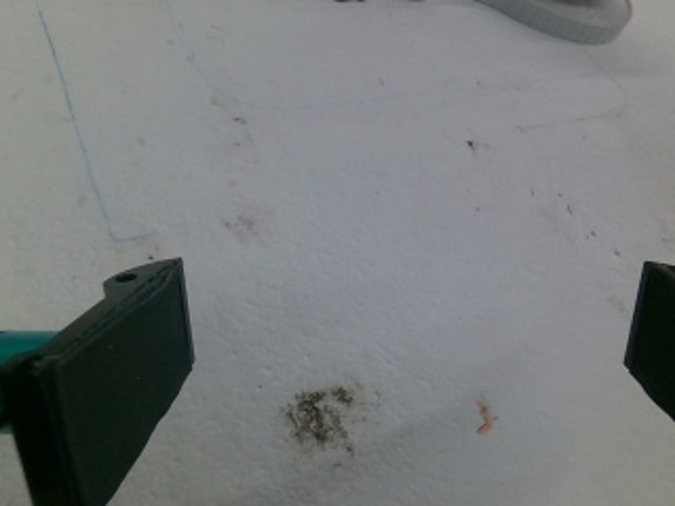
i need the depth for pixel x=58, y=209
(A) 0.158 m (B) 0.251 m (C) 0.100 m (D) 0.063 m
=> A
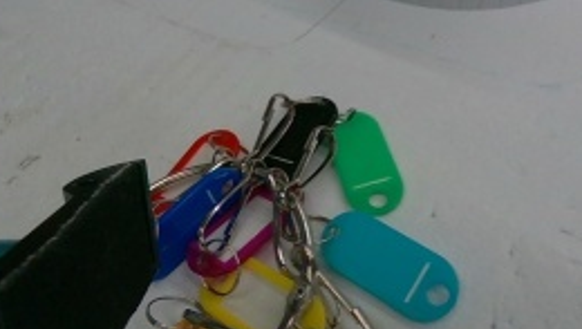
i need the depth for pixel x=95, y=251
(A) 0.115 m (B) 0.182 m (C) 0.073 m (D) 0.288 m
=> C
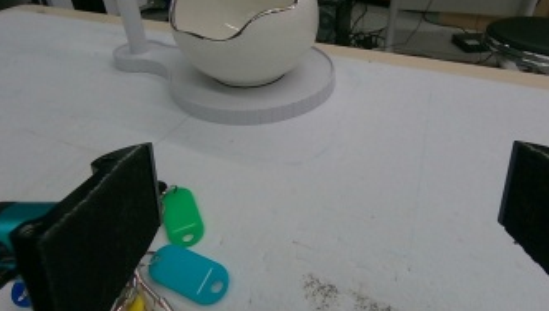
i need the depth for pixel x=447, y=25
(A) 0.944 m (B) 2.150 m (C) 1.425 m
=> B
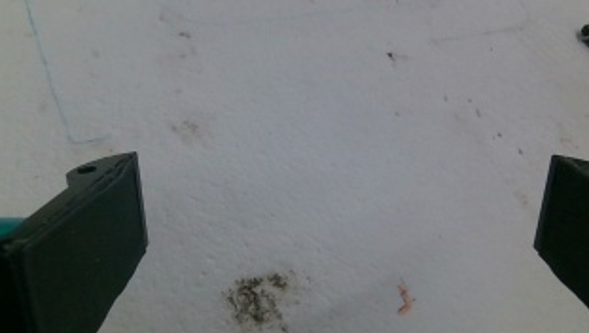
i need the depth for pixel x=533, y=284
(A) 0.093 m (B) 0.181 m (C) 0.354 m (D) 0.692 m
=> B
